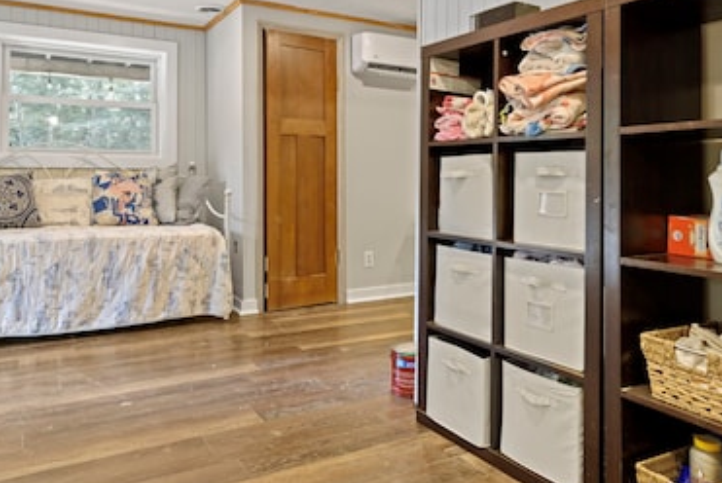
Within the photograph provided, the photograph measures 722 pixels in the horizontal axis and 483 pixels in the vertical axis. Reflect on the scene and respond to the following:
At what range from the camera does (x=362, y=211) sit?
15.1ft

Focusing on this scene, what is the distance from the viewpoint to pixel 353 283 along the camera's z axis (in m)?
4.62

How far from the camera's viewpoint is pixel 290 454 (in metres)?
2.18

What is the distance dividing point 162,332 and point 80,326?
492 mm

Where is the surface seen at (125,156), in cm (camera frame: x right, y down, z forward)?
(-184, -67, 436)

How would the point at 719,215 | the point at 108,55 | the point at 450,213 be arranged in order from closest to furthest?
1. the point at 719,215
2. the point at 450,213
3. the point at 108,55

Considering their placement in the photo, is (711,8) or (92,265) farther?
(92,265)

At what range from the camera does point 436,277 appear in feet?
7.68

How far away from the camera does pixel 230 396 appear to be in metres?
2.70

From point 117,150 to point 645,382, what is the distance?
12.9 ft

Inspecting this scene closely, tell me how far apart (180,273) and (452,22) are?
2.39m

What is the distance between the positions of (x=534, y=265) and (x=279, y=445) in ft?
3.77

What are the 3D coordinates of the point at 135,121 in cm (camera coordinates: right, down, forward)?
(-180, -96, 442)

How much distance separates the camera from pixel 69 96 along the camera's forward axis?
4147mm

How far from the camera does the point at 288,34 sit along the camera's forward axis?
4094 mm

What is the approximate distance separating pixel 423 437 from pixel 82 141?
3369 mm

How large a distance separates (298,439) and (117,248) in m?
1.98

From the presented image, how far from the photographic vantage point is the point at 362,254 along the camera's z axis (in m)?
4.65

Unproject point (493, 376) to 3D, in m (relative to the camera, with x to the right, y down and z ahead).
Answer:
(0.45, 0.46, 2.10)

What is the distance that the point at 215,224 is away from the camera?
441 cm

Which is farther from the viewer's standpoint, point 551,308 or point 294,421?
point 294,421

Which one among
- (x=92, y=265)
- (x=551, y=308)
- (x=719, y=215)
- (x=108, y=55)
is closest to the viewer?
(x=719, y=215)

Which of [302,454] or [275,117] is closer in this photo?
[302,454]
